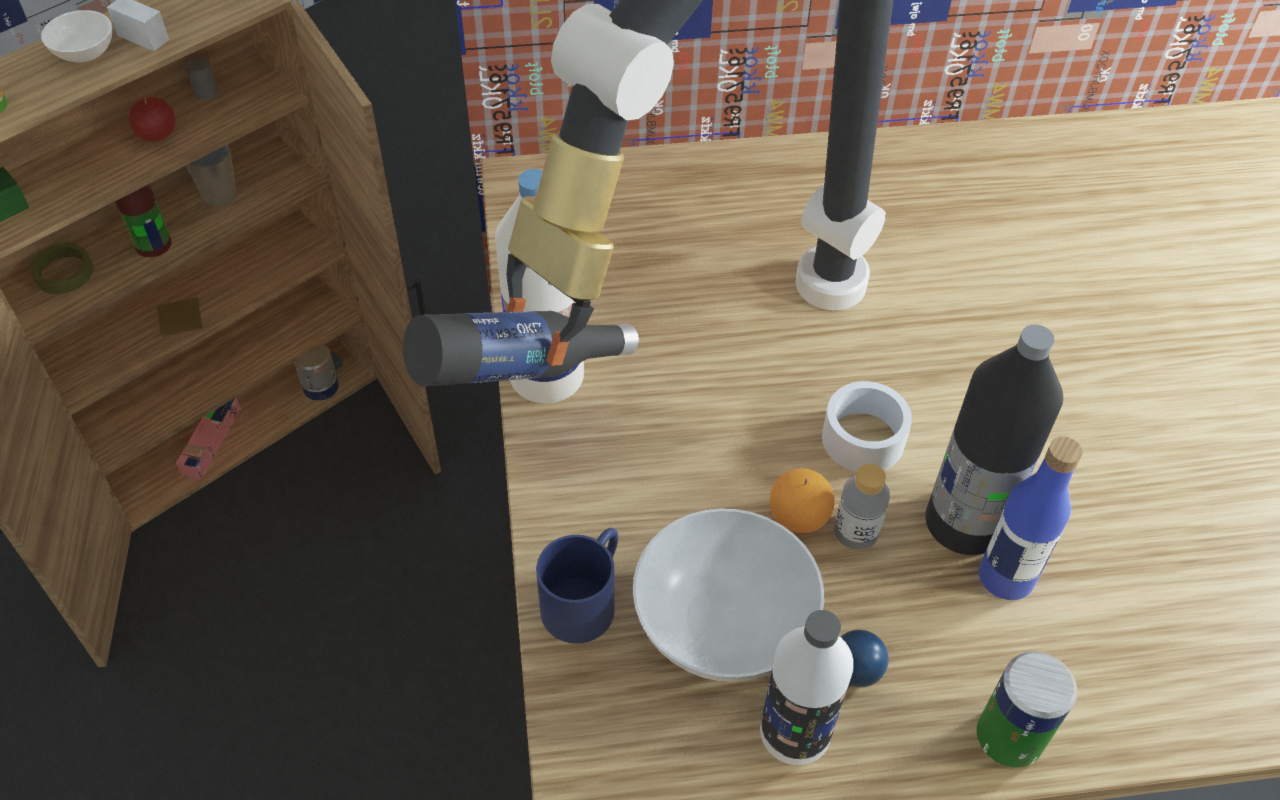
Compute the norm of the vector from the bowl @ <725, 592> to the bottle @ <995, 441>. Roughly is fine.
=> Approx. 0.3m
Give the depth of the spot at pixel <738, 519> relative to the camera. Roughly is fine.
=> Approx. 1.4m
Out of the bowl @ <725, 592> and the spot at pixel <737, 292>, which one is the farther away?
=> The spot at pixel <737, 292>
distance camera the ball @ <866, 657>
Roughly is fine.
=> Approx. 1.3m
